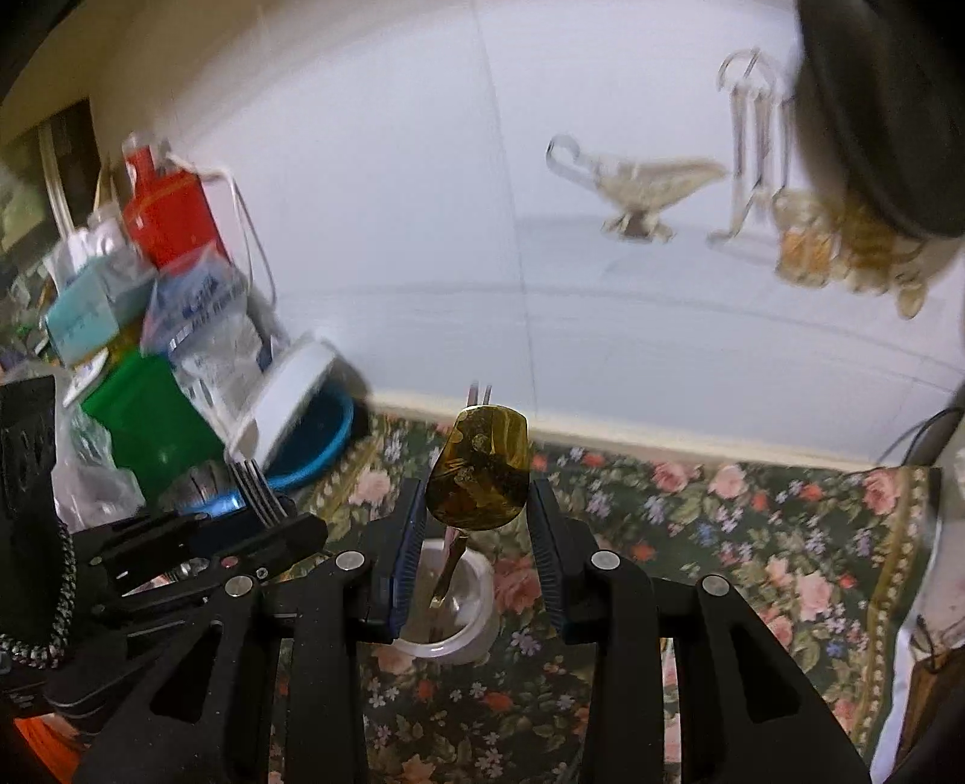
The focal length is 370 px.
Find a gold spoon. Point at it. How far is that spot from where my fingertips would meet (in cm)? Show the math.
Where the fingertips would meet: pixel (474, 501), depth ~ 12.9 cm
Gold spoon: pixel (477, 488), depth ~ 11.1 cm
Ahead = object depth - fingertip depth = 11.1 - 12.9 = -1.8 cm
Right of the fingertips ~ 0.1 cm
Down from the fingertips ~ -0.9 cm
Straight-line distance = sqrt(ahead**2 + right**2 + down**2) = sqrt((-1.8)**2 + 0.1**2 + (-0.9)**2) = 2.0 cm
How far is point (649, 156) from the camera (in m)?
0.20
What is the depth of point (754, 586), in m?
0.25
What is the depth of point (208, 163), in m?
0.32
